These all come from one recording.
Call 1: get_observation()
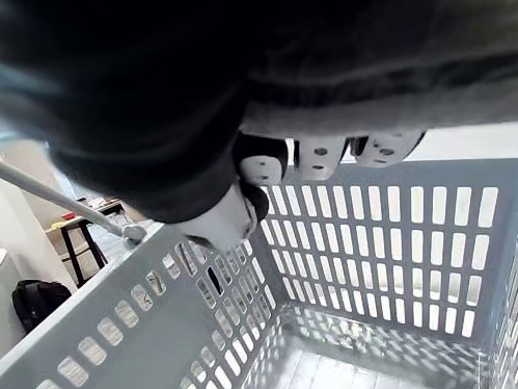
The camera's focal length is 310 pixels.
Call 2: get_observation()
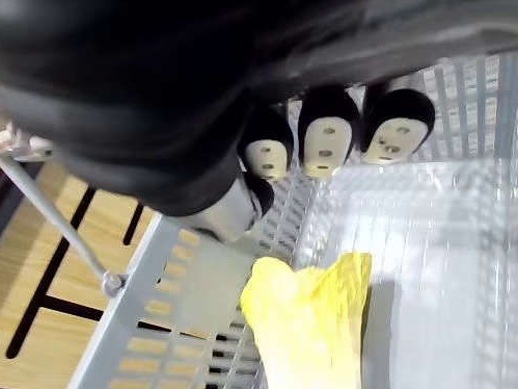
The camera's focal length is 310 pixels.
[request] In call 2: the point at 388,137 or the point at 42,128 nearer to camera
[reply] The point at 42,128.
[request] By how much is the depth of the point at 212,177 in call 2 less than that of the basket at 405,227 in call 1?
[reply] 18.6 centimeters.
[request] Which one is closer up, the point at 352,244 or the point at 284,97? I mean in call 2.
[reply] The point at 284,97.
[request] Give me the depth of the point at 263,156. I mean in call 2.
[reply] 8.9 centimeters.
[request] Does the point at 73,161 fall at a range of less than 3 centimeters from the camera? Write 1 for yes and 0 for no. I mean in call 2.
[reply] 0
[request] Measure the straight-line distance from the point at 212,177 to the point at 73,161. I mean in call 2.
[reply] 3.0 centimeters.
